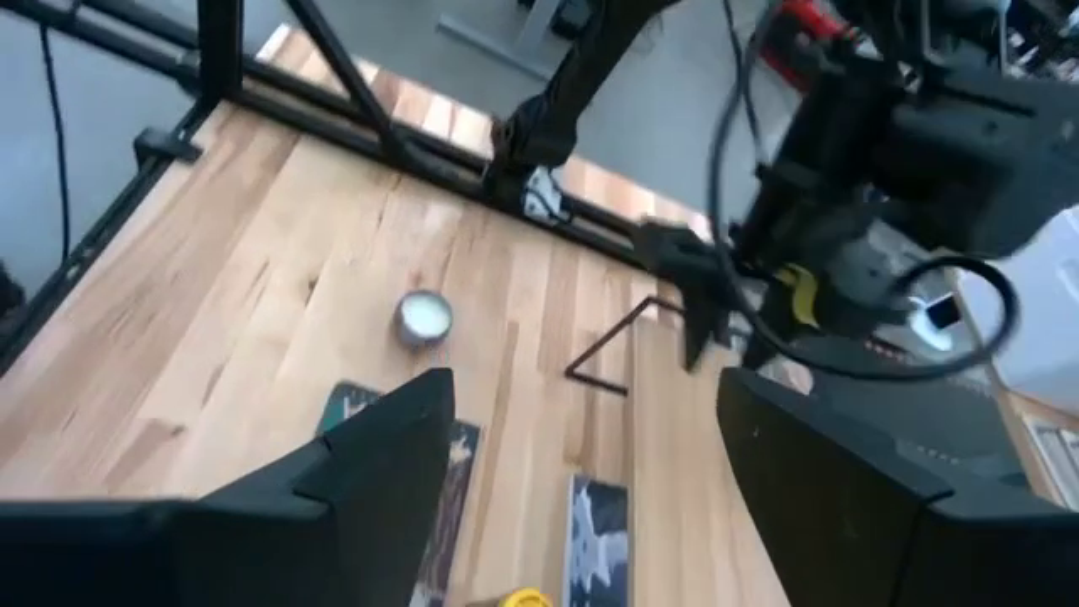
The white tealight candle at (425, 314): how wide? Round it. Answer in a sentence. Width-wise, the white tealight candle at (425, 314) comes in at 2 inches.
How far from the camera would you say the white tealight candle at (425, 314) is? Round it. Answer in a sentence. From the viewpoint of this photo, the white tealight candle at (425, 314) is 23 inches away.
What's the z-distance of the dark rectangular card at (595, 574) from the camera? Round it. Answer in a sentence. The z-distance from the camera to the dark rectangular card at (595, 574) is 21 inches.
